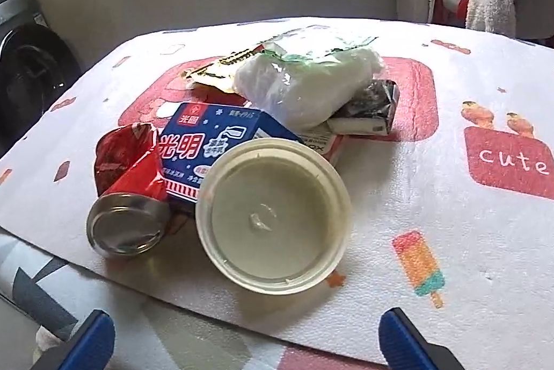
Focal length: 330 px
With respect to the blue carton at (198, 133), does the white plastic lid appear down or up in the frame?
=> Down
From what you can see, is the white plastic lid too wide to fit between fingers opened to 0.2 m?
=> No
